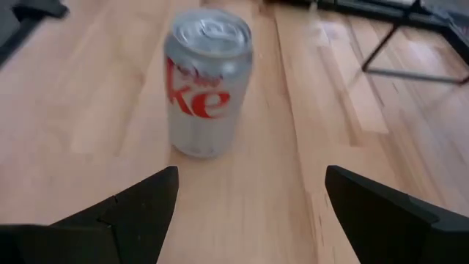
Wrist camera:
(1) How far should you strafe to line up with the can? (Unit: inches)
Solution: left by 1 in
(2) Would a 5 in advance of the TCP along its approach vector fall short of the can? (Y/N)
Solution: N
